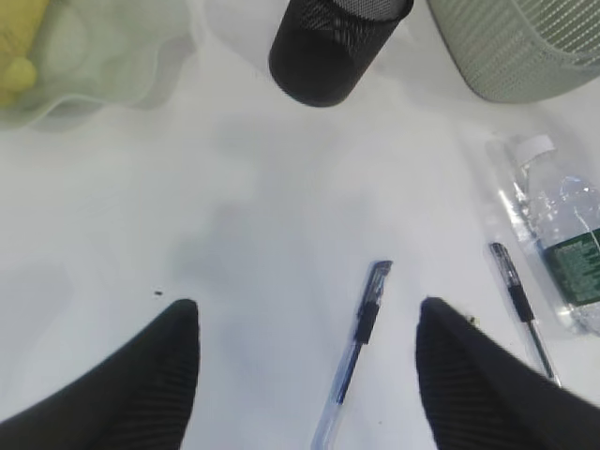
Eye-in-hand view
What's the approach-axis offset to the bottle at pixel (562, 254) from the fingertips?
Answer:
The bottle at pixel (562, 254) is 246 mm ahead.
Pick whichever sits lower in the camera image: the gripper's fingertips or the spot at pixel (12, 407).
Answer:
In the camera image, the spot at pixel (12, 407) appears lower than the gripper's fingertips.
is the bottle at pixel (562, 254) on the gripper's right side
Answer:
Yes.
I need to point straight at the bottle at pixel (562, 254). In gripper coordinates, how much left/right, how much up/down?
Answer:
It's 213 mm to the right and 100 mm down in the gripper's frame.
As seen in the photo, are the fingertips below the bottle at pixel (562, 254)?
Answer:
Yes.
